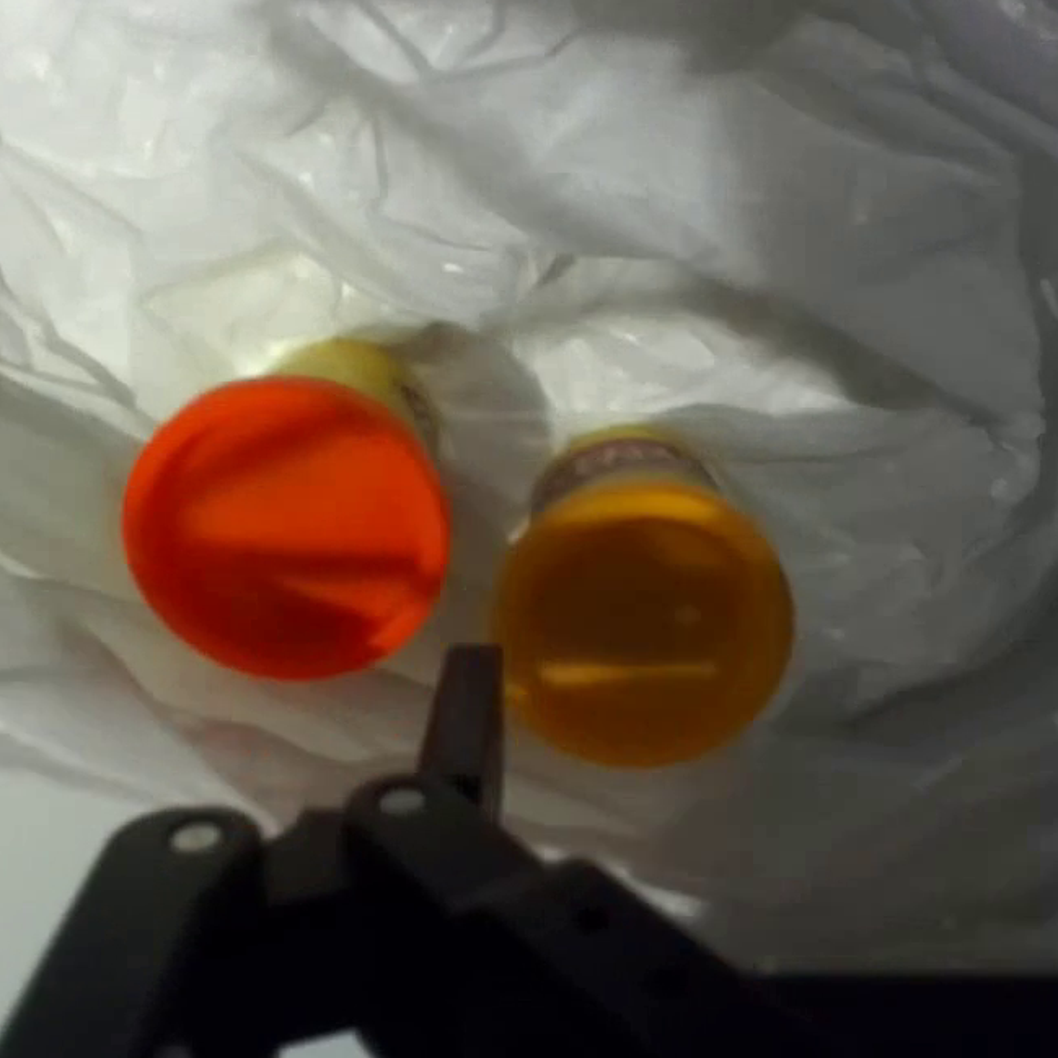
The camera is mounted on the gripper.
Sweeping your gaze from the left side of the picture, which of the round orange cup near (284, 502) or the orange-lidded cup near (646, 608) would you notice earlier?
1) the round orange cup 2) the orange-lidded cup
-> 1)
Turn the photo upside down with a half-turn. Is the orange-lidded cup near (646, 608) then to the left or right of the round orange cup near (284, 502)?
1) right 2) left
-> 2)
